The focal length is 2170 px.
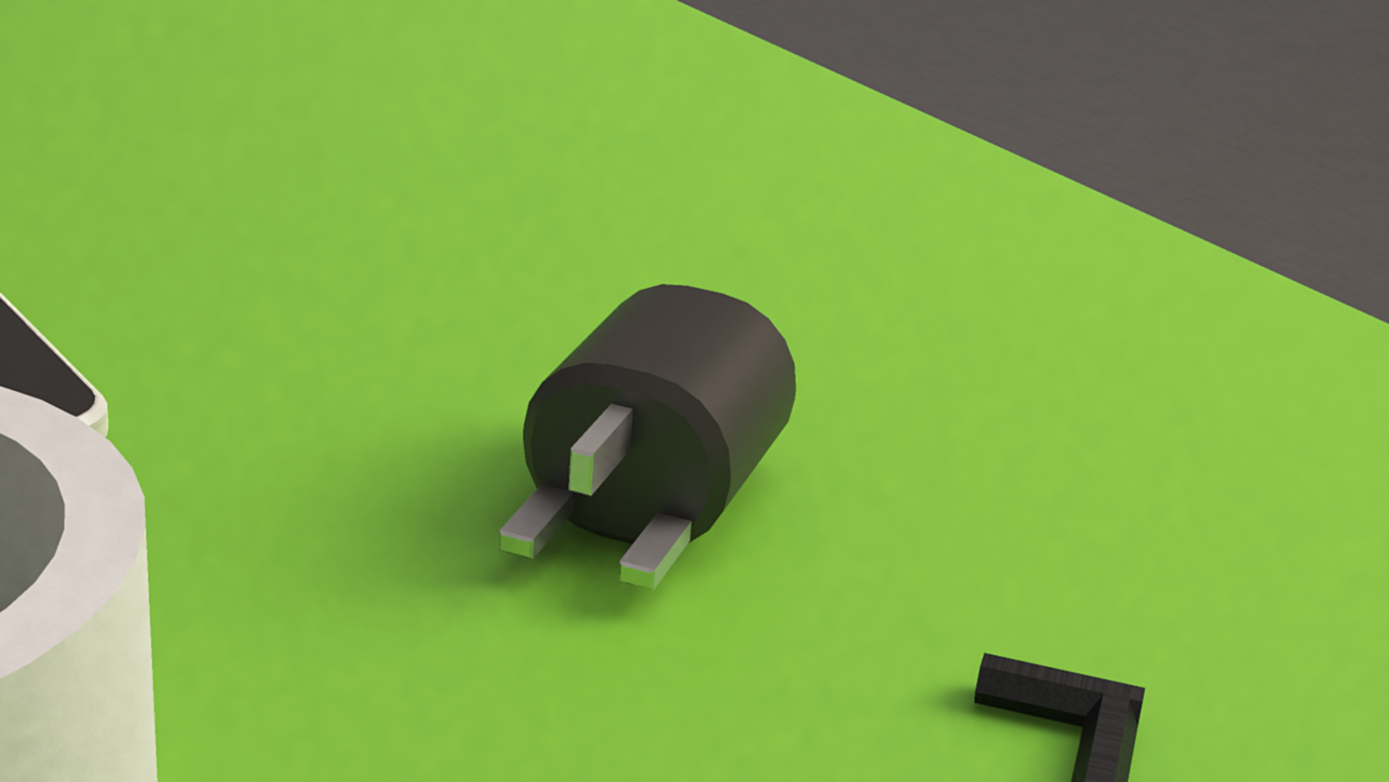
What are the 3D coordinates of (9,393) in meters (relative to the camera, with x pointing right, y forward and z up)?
(-0.101, 0.319, 0.000)

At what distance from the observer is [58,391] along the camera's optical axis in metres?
0.405

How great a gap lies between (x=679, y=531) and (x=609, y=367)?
1.20 inches

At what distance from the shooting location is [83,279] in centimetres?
46.9

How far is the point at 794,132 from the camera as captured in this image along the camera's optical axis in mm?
585

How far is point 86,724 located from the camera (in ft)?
0.897

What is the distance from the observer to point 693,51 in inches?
25.23

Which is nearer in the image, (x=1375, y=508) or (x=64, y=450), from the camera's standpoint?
(x=64, y=450)

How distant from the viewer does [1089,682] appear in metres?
0.346

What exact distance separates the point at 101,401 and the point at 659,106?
0.230m

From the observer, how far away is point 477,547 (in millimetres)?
382

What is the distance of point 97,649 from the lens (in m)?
0.272

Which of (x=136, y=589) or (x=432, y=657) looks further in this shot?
(x=432, y=657)

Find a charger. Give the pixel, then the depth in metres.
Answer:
[653,426], 0.372 metres

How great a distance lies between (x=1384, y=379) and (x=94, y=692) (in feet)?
0.997

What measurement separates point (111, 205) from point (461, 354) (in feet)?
0.360

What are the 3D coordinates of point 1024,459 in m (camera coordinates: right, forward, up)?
(0.065, 0.427, -0.014)
